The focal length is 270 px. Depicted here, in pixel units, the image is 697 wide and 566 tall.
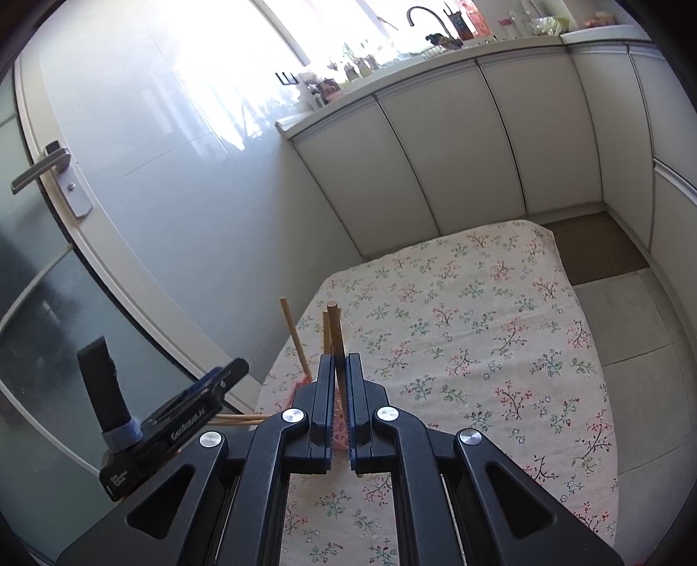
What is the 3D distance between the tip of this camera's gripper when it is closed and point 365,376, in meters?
0.352

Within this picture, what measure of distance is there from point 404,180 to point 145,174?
89.5cm

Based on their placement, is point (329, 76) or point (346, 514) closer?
point (346, 514)

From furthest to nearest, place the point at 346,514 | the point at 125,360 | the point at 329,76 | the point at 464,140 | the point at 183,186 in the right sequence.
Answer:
the point at 329,76
the point at 464,140
the point at 183,186
the point at 125,360
the point at 346,514

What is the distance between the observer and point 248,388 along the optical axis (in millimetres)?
519

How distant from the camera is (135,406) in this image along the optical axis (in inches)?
12.57

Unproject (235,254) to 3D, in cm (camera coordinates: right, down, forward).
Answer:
(-29.4, -11.3, 70.0)

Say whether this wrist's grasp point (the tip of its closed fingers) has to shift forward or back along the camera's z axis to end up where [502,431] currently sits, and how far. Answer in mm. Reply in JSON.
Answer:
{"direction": "forward", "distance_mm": 133}

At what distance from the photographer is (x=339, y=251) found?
3.801 feet

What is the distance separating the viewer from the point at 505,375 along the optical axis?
1.030 feet

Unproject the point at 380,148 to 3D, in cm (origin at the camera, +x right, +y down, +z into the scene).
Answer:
(15.4, -55.9, 90.7)

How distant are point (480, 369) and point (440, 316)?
147 mm

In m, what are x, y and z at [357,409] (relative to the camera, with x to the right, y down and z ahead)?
(0.006, 0.039, 0.086)

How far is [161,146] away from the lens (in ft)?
1.683

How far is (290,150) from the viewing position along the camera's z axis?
98.0 cm

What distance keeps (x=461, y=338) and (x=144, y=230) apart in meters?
0.690

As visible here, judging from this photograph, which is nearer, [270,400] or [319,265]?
[270,400]

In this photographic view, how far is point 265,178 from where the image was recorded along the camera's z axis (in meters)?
0.838

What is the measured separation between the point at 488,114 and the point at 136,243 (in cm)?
112.0

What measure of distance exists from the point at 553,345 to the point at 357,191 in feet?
3.149

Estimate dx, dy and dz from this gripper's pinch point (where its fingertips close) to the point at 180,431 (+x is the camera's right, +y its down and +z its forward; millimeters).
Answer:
(-114, 60, 17)

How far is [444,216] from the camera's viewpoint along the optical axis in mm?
1021

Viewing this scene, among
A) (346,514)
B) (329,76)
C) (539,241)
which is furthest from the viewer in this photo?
(329,76)

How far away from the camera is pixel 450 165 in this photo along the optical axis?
861 mm

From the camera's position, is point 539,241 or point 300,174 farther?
point 300,174

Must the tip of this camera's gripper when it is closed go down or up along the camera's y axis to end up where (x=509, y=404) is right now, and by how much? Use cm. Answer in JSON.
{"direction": "down", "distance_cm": 11.0}

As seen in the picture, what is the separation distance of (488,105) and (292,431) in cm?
104.5
